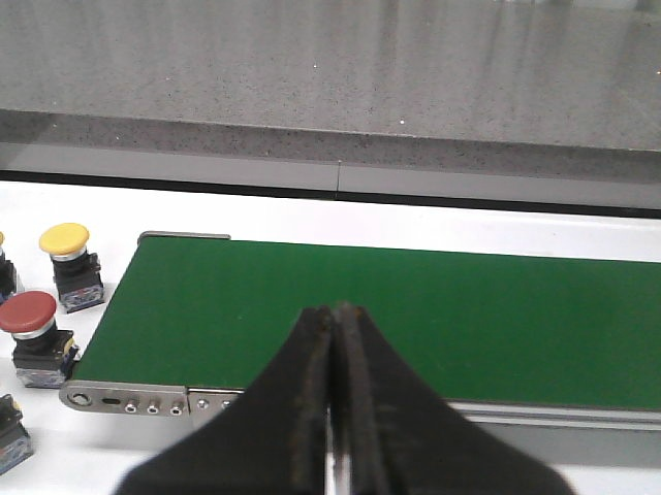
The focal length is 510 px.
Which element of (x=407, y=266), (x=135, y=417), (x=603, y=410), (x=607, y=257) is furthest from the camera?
(x=607, y=257)

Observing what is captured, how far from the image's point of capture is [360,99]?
62.8cm

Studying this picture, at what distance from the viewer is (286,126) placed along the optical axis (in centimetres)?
56.2

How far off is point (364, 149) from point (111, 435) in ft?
1.215

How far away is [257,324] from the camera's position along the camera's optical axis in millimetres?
370

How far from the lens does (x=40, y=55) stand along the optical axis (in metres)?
0.680

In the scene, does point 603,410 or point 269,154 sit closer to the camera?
point 603,410

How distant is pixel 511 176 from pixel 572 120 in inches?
4.21

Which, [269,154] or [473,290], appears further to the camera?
[269,154]

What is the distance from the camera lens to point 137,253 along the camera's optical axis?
42.3 cm

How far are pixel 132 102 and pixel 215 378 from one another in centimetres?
38.0

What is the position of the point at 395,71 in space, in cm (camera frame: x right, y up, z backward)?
(8.9, 21.4, -71.0)

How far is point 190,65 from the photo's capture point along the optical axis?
68.3 cm

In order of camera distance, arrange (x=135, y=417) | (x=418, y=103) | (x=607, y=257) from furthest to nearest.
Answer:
(x=418, y=103)
(x=607, y=257)
(x=135, y=417)

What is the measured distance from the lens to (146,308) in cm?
37.7

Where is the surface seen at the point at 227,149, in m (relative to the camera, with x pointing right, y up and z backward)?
(-0.119, 0.087, -0.580)

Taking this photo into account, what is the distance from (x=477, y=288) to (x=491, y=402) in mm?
104

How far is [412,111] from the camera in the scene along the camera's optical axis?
23.96 inches

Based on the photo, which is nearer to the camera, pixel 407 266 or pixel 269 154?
pixel 407 266

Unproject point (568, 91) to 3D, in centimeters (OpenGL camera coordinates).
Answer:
(31.9, 18.0, -68.6)

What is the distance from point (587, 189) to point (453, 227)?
0.543 ft

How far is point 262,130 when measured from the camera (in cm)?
56.1

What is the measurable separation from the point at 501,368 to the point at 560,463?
9.3 centimetres
